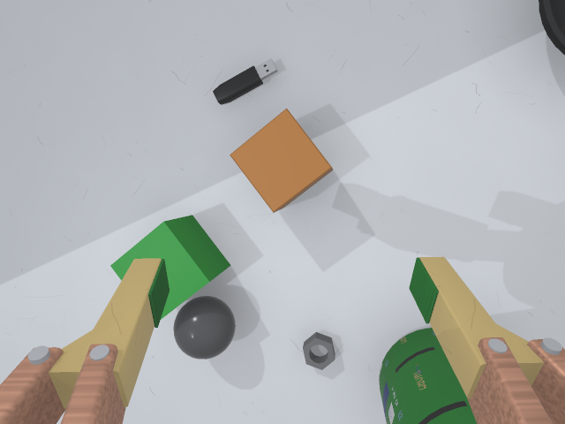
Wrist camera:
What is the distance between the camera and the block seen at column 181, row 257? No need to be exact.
roughly 22 cm
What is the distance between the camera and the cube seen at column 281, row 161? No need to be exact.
roughly 21 cm
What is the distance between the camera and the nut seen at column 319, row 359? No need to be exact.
roughly 26 cm
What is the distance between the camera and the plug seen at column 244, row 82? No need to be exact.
roughly 24 cm
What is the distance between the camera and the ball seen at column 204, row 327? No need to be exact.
roughly 23 cm
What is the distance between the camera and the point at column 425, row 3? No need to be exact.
roughly 23 cm
